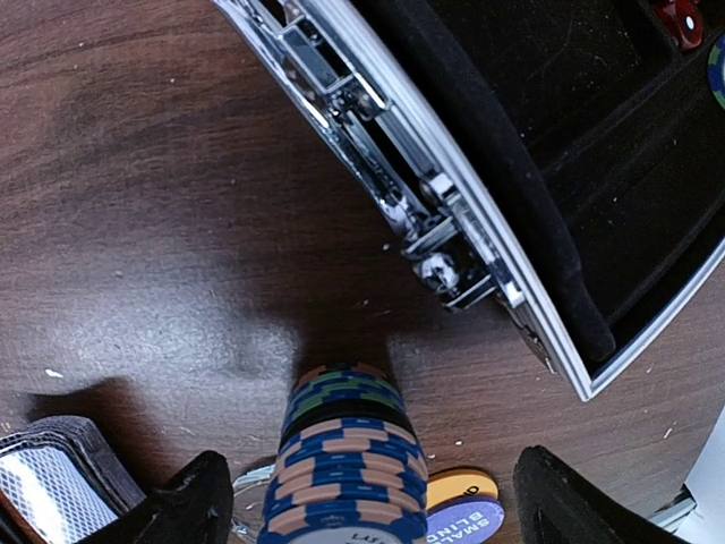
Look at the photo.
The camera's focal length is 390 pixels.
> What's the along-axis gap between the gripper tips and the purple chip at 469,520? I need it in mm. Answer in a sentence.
Only counting the approach direction, the purple chip at 469,520 is forward of the fingertip plane by 27 millimeters.
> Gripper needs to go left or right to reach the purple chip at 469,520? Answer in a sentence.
To grasp the purple chip at 469,520, the jaws have to slide right.
